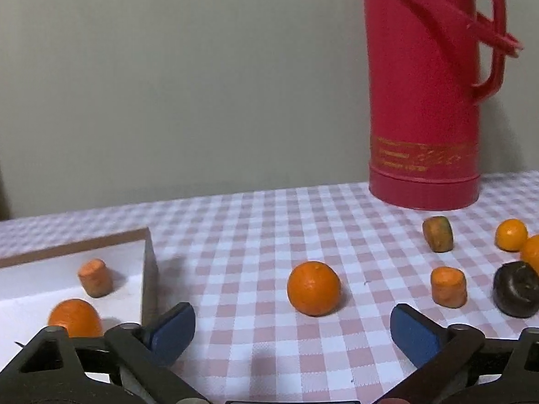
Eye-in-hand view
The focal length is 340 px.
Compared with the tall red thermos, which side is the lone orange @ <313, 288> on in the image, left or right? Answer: left
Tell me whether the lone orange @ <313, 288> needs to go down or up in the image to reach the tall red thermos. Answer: up
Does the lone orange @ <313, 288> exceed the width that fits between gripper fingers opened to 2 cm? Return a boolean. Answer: True
